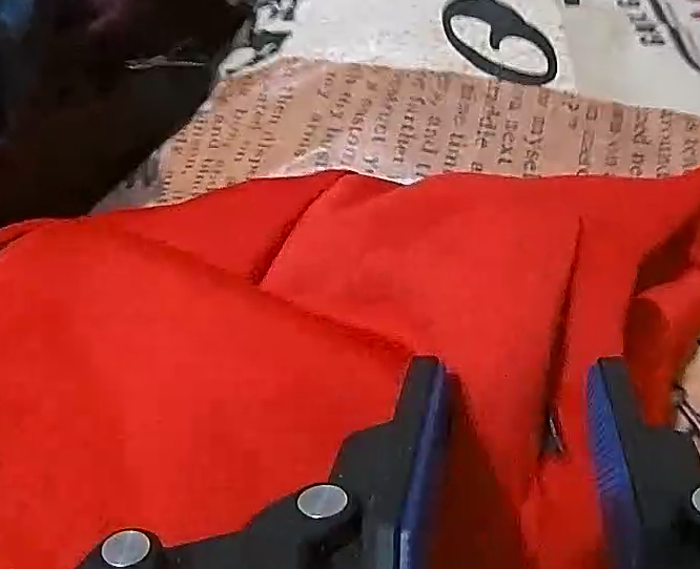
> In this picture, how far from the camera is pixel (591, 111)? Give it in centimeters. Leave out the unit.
25.6
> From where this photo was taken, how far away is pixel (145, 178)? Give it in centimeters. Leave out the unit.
32.7
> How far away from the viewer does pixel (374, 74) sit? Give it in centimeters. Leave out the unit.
28.6
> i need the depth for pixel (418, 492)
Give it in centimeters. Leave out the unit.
8.6
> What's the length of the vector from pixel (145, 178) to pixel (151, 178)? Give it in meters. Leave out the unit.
0.005
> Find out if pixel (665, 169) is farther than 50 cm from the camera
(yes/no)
No
